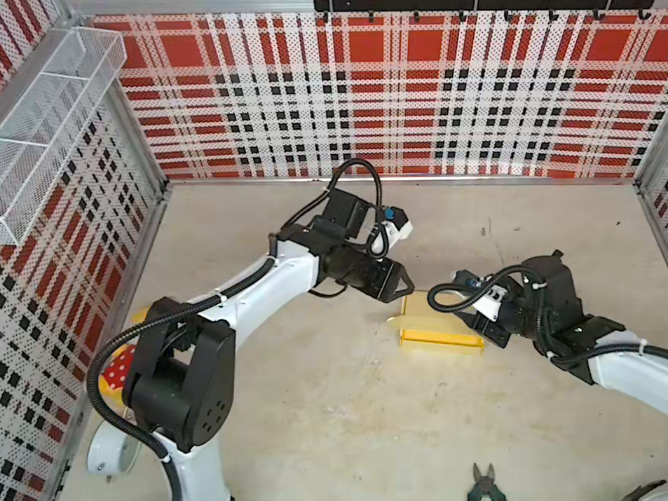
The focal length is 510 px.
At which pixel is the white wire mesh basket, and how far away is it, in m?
(38, 134), 0.781 m
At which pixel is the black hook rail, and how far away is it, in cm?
(325, 6), 90.1 cm
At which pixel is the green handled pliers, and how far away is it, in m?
(484, 484), 0.803 m
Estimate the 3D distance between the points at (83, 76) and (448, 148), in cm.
76.8
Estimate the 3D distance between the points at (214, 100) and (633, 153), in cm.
96.7
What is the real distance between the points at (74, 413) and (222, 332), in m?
0.635
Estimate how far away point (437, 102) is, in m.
1.127
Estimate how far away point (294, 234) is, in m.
0.679
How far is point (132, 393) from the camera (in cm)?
50.9
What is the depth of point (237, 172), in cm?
127.0
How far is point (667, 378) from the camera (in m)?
0.530
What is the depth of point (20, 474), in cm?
80.0
